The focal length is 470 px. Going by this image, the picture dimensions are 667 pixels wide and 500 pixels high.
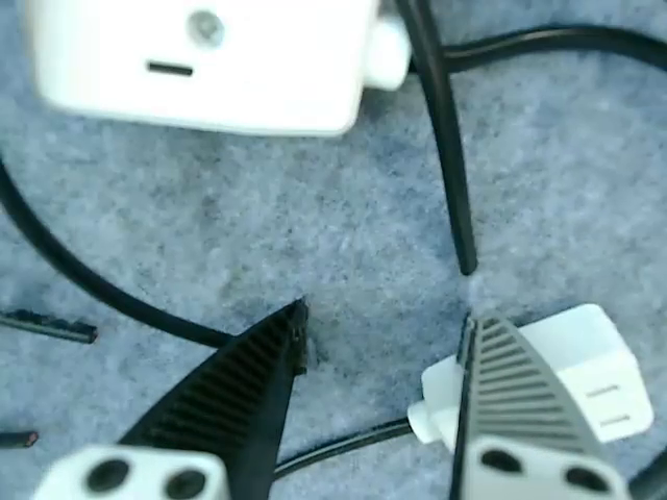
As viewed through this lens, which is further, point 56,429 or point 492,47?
point 56,429

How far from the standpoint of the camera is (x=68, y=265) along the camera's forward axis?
10.2 centimetres

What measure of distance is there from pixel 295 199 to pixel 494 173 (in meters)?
0.045

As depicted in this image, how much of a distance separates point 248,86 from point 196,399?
0.193 feet

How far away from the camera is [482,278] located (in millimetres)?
120

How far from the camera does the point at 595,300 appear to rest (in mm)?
124

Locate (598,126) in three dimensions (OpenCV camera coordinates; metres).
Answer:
(0.057, -0.027, 0.102)

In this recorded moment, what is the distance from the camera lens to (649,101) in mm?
100

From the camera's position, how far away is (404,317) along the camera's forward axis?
124 millimetres

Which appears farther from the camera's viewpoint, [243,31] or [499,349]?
[499,349]

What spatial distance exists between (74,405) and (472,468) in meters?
0.110

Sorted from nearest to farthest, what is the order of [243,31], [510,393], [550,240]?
[243,31] < [510,393] < [550,240]

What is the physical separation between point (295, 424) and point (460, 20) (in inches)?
4.49

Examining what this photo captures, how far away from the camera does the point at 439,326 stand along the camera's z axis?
126 mm

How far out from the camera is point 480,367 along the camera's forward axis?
10.0 cm

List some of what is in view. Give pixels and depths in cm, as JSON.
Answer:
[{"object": "white outlet block", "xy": [203, 57], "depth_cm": 7.2}]

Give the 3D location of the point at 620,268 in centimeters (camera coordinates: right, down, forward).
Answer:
(7.3, 0.4, 12.0)

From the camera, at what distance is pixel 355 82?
77 millimetres
